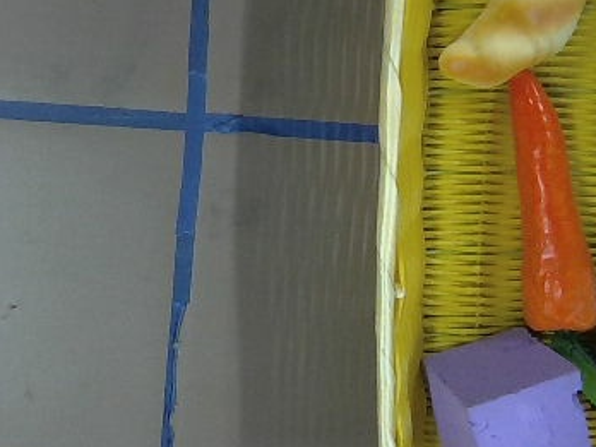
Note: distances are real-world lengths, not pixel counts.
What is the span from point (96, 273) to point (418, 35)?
0.679 feet

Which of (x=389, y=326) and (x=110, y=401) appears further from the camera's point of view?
(x=110, y=401)

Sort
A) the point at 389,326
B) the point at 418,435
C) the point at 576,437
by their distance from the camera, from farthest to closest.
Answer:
the point at 418,435, the point at 576,437, the point at 389,326

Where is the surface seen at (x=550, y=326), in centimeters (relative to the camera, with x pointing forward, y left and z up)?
(41.8, -12.6, -5.1)

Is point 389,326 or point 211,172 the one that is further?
point 211,172

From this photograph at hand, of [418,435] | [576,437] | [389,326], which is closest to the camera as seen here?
[389,326]

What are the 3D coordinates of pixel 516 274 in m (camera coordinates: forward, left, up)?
(0.444, -0.117, -0.027)

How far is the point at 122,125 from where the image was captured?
409mm

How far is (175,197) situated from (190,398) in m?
0.11

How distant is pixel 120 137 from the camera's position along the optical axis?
0.41 metres

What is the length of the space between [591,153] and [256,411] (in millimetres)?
229

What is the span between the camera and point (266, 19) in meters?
0.41

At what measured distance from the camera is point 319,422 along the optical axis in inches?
18.01

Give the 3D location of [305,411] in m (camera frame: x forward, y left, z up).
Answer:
(0.455, -0.004, -0.106)

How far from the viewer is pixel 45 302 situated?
0.42m

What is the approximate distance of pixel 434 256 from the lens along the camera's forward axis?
0.44 m

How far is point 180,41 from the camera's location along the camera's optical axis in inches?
15.88

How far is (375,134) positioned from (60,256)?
181mm

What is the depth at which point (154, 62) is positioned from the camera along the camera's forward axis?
404 millimetres

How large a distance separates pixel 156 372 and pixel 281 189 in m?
0.12

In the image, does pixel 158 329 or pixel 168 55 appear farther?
pixel 158 329

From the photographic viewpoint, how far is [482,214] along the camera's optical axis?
0.43 m

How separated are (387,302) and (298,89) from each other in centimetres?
12.2
